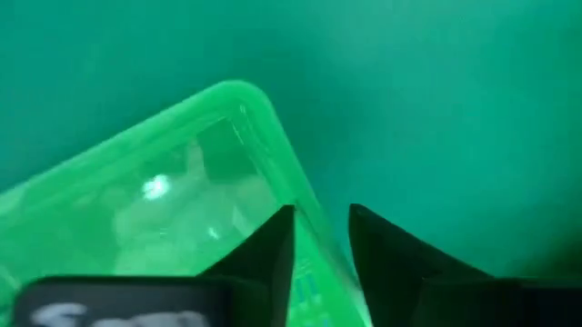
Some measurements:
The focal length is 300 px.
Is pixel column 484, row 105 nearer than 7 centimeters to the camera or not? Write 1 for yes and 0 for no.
0
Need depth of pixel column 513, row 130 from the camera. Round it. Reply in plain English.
It's roughly 15 centimeters from the lens.
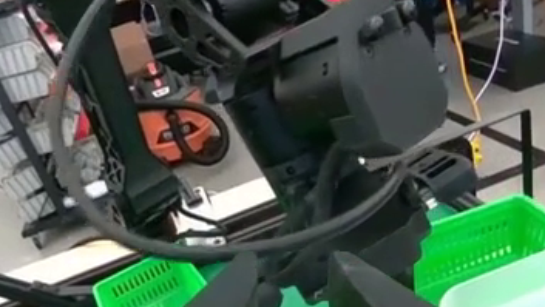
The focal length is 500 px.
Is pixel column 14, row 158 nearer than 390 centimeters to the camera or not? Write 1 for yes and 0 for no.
1
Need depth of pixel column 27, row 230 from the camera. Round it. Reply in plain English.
It's roughly 256 centimeters from the lens.
